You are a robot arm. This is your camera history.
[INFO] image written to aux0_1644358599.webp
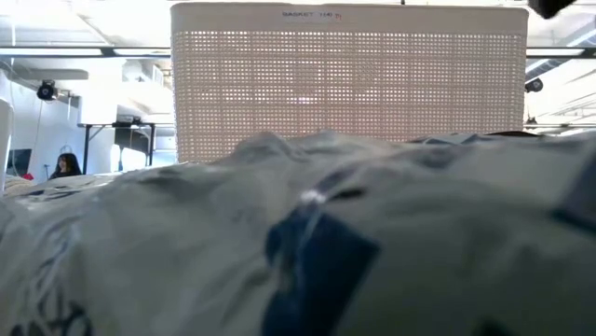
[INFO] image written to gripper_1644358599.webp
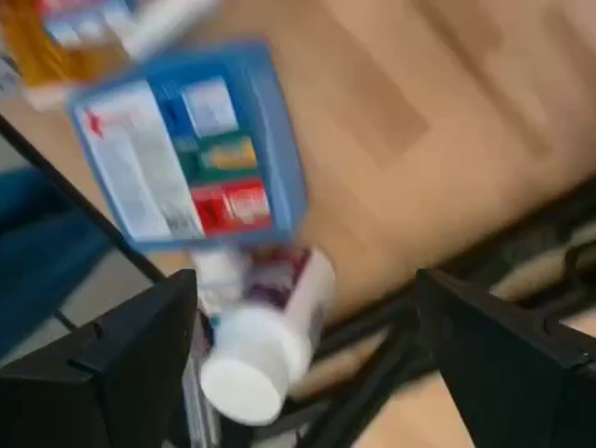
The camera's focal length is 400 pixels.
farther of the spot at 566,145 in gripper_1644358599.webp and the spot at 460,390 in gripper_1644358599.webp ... spot at 566,145 in gripper_1644358599.webp
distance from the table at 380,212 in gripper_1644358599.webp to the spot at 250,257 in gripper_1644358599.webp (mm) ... 111
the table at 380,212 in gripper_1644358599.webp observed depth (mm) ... 301
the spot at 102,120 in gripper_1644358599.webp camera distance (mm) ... 278
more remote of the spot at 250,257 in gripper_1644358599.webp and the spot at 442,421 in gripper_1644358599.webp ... spot at 442,421 in gripper_1644358599.webp
